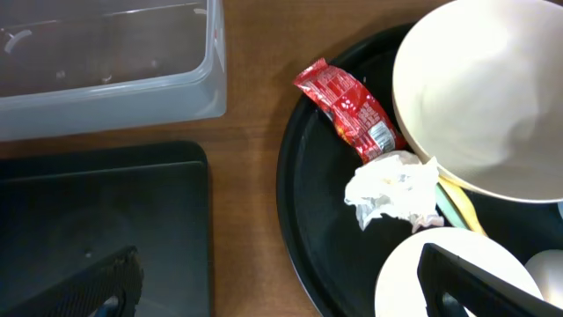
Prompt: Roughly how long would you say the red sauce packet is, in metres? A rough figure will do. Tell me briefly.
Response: A ruler laid along the red sauce packet would read about 0.11 m.

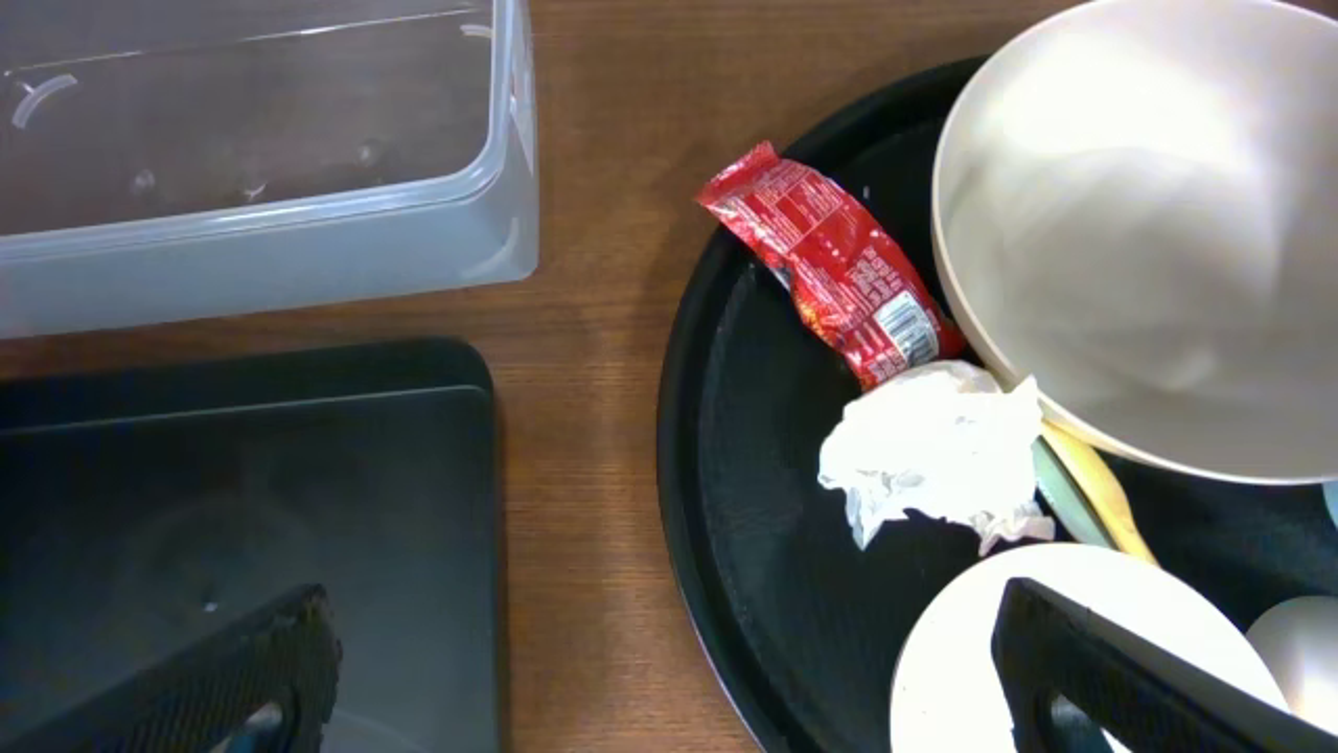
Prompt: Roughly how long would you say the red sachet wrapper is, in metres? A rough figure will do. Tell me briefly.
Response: A ruler laid along the red sachet wrapper would read about 0.11 m.

